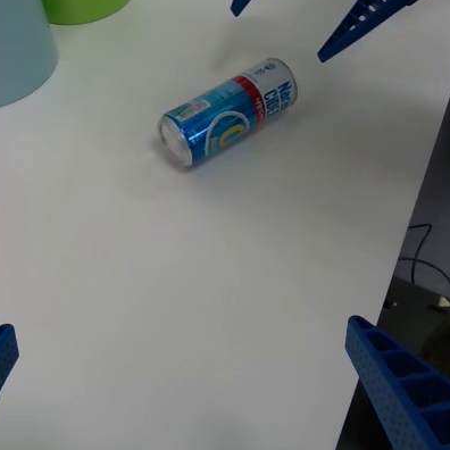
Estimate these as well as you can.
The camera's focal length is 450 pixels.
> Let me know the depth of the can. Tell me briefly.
The range from the camera to the can is 39.2cm.
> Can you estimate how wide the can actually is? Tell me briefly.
The breadth of the can is about 4.9cm.
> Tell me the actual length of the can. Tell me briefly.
From one end to the other, the can is roughly 13.8cm.
